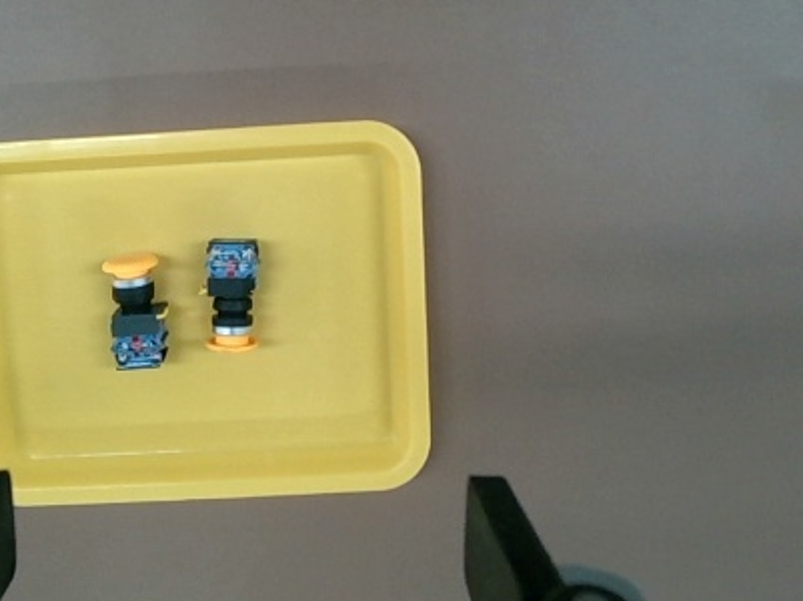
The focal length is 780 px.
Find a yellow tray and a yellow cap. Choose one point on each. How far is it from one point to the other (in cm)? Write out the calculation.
Yellow tray: pixel (315, 411), depth: about 58.1 cm
Yellow cap: pixel (127, 265), depth: about 53.8 cm
Difference across the image: about 17.3 cm
Depth difference = 58.1 - 53.8 = 4.3 cm
Distance = sqrt(difference across the image^2 + depth difference^2) = sqrt(17.3^2 + 4.3^2) = 17.8 cm
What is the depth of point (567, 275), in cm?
56.3
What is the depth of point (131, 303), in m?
0.540
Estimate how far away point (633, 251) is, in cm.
56.0
